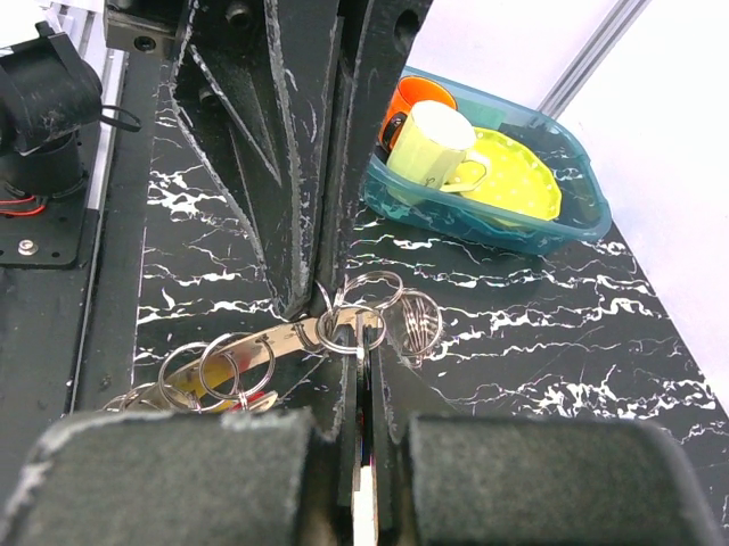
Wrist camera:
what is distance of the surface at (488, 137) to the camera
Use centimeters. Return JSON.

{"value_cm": 67.6}

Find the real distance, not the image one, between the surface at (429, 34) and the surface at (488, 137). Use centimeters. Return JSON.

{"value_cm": 18.9}

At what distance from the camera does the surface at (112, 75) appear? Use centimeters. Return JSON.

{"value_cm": 53.8}

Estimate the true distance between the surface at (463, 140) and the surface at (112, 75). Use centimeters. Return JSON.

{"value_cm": 43.1}

